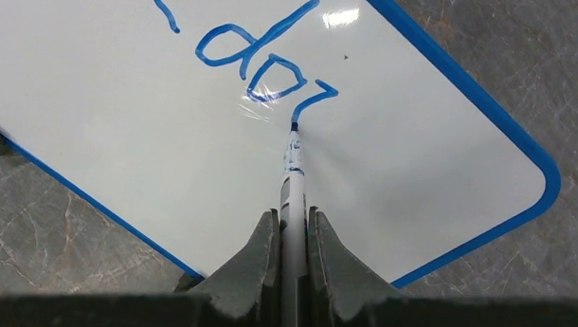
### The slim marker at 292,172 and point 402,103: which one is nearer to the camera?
the slim marker at 292,172

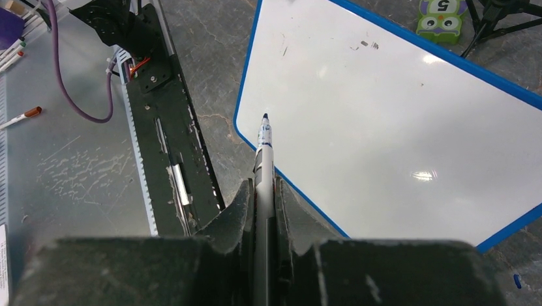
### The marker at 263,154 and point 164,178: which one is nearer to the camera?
the marker at 263,154

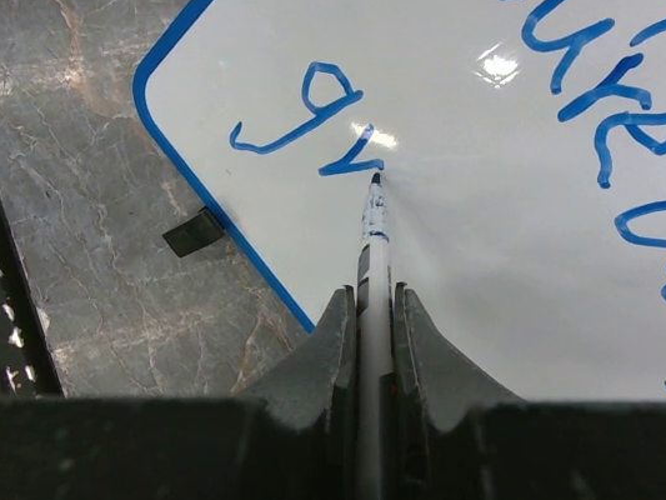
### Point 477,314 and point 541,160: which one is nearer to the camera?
point 541,160

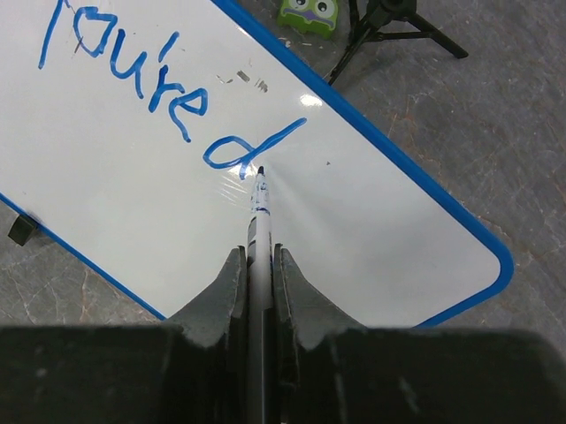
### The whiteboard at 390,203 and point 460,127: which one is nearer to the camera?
the whiteboard at 390,203

